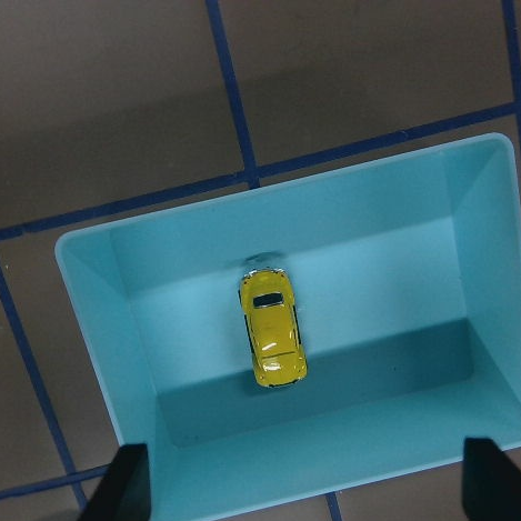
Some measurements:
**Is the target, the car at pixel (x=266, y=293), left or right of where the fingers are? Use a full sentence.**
In the photo, the car at pixel (x=266, y=293) is found to the left of the gripper.

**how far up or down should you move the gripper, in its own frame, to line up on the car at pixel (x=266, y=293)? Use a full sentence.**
From the hand camera's perspective, the car at pixel (x=266, y=293) is offset from the gripper centerline by 10 mm up.

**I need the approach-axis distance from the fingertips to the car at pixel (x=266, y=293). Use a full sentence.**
The remaining forward travel before the fingers are even with the car at pixel (x=266, y=293) is 275 mm.

